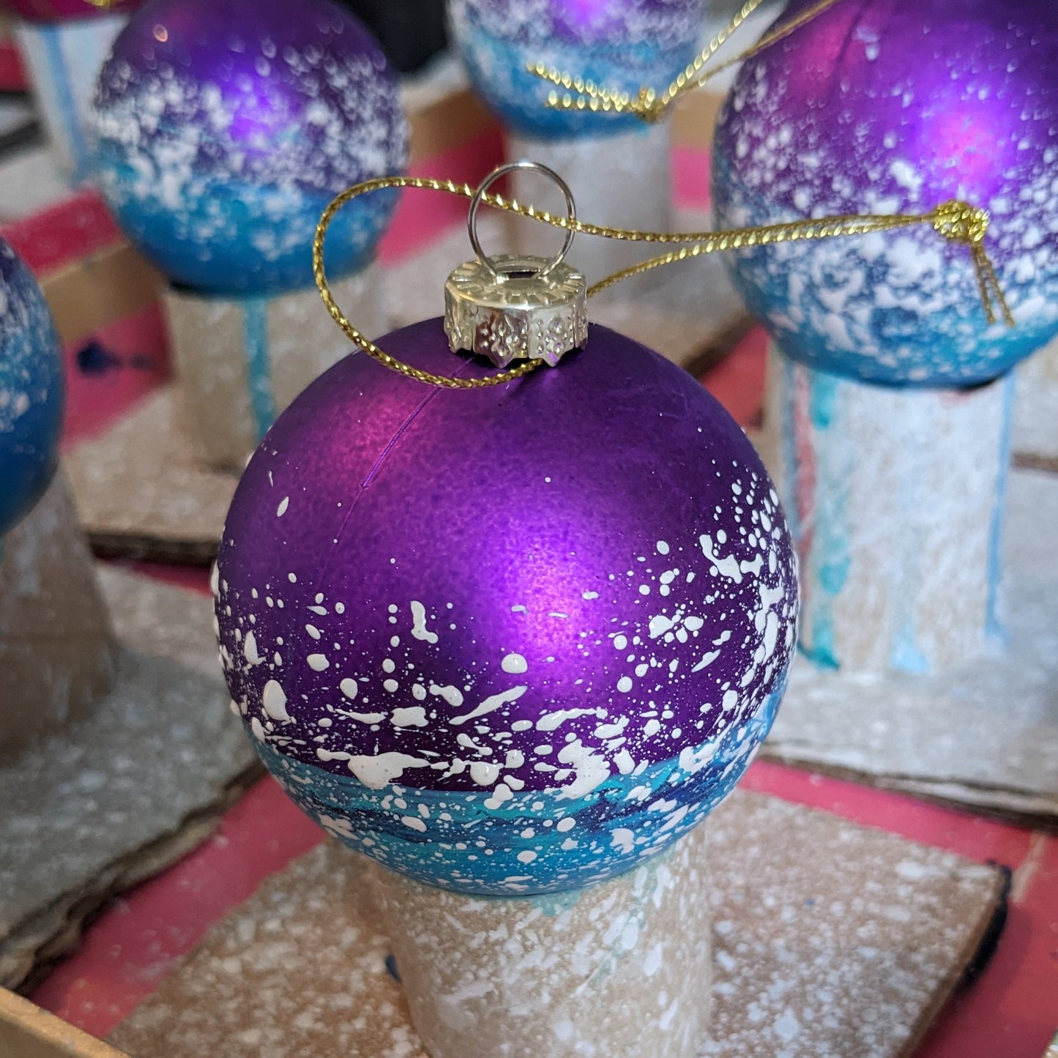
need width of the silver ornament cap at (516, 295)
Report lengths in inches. 0.6in.
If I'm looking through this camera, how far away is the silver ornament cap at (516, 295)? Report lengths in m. 0.235m.
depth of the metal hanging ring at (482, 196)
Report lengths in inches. 9.3in.
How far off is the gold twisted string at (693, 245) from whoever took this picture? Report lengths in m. 0.249m.
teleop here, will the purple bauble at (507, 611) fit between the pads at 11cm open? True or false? True.
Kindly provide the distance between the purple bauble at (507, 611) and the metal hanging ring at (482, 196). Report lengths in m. 0.048m.
